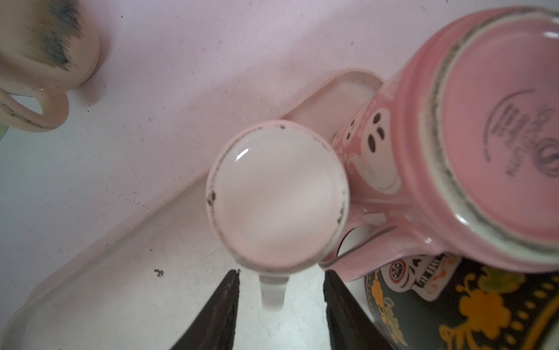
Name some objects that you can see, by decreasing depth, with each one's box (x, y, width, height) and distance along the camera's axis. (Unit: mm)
white tray: [0, 69, 383, 281]; 166 mm
black floral mug: [365, 253, 194, 97]; 92 mm
white mug: [206, 120, 143, 190]; 74 mm
pink mug: [320, 7, 239, 274]; 61 mm

